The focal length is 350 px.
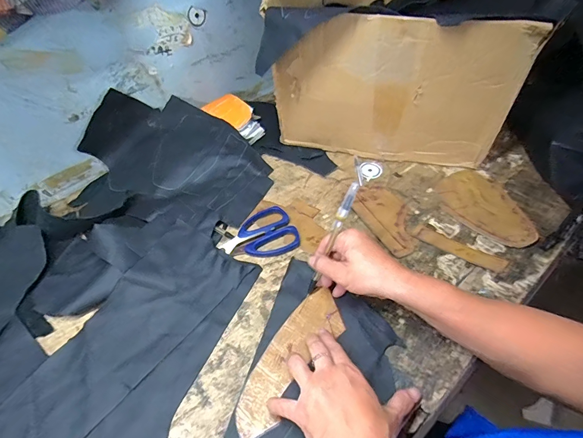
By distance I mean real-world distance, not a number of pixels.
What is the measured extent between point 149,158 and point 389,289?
0.47 m

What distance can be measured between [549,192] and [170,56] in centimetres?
65.7

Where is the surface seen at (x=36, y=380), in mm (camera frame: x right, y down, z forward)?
(-284, 180, 387)

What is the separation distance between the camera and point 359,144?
591 mm

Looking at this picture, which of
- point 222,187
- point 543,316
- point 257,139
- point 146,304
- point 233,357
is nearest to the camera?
point 543,316

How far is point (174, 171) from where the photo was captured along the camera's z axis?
0.60m

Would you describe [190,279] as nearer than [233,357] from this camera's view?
No

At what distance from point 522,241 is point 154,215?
534 mm

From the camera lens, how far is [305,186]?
57.7 centimetres

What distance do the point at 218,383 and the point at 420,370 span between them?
0.22m

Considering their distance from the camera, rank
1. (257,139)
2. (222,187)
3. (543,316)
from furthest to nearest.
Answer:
1. (257,139)
2. (222,187)
3. (543,316)

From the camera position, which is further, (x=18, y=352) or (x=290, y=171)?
(x=290, y=171)

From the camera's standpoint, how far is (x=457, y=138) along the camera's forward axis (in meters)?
0.54

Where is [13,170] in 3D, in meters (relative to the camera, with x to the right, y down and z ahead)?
(-0.440, -0.076, 0.549)

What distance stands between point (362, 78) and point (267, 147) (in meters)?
0.23

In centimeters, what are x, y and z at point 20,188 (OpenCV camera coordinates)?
(-44.3, -5.0, 56.6)

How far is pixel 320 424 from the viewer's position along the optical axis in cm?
29.0

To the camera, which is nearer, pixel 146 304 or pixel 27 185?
pixel 146 304

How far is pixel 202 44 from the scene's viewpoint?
63.8 cm

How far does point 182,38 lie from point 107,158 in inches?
9.98

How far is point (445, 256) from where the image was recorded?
468 millimetres

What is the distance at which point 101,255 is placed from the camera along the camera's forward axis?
1.502 feet

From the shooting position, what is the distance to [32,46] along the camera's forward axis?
486 millimetres
